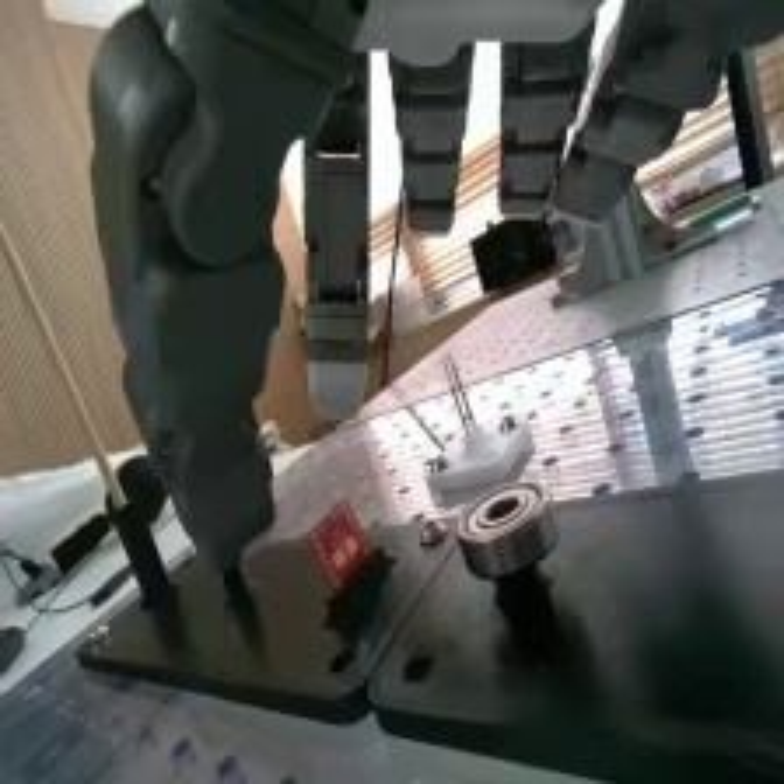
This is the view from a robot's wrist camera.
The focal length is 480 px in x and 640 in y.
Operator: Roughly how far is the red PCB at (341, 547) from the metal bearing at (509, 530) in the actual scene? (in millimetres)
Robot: 64 mm
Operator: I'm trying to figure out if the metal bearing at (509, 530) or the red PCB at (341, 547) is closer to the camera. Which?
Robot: the metal bearing
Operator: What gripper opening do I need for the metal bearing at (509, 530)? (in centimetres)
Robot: 2.1 cm
